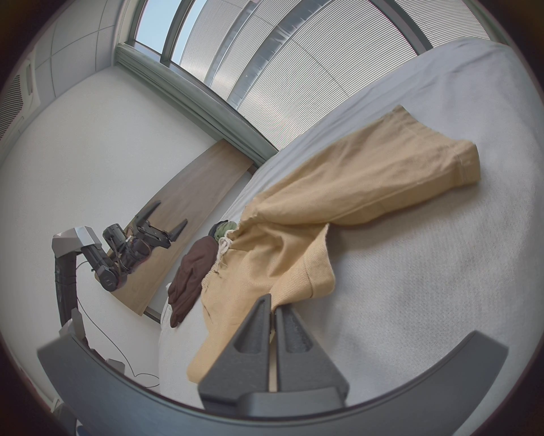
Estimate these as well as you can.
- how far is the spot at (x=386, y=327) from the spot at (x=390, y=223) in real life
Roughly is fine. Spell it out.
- Three inches.
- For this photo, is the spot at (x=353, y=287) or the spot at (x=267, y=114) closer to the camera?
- The spot at (x=353, y=287).
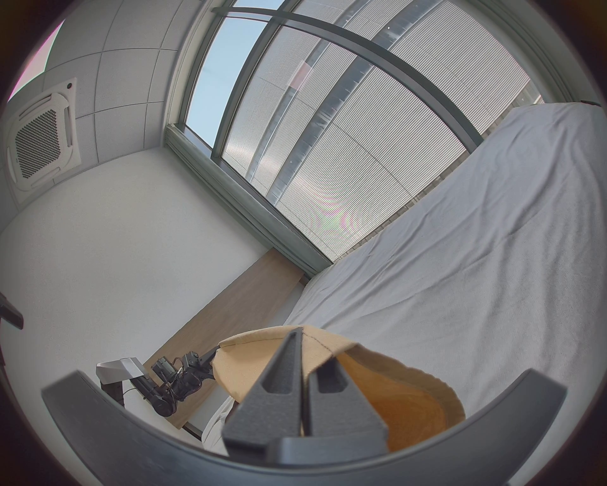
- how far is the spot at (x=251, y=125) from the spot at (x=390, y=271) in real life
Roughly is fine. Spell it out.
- Sixty-one inches.
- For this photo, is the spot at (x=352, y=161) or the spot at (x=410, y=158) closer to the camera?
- The spot at (x=410, y=158).
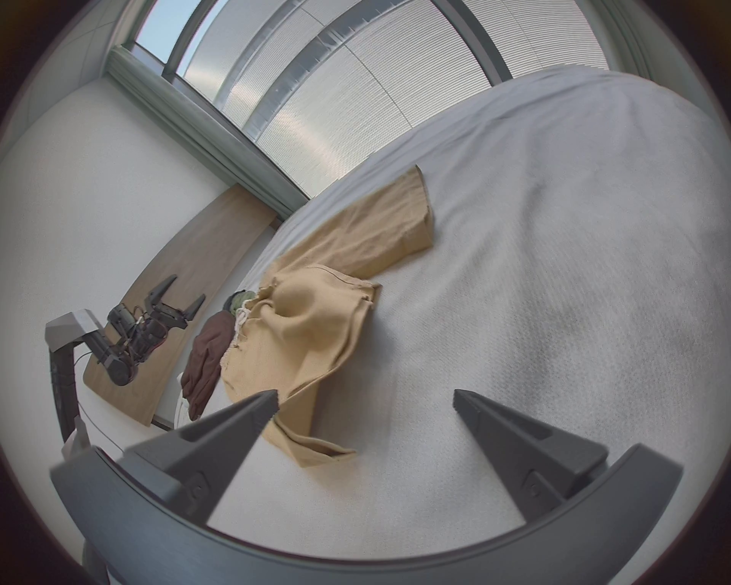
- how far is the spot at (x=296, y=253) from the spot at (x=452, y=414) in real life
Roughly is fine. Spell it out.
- Sixteen inches.
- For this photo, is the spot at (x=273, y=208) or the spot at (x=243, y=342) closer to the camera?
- The spot at (x=243, y=342).
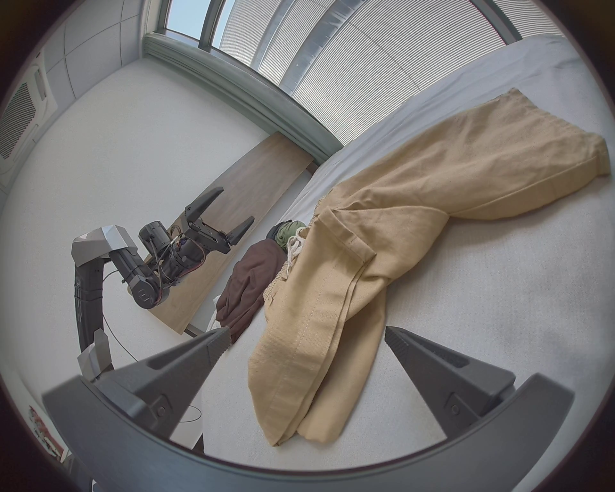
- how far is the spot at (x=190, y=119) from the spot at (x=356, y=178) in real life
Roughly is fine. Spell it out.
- Fifty-six inches.
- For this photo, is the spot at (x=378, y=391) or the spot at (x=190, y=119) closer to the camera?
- The spot at (x=378, y=391).
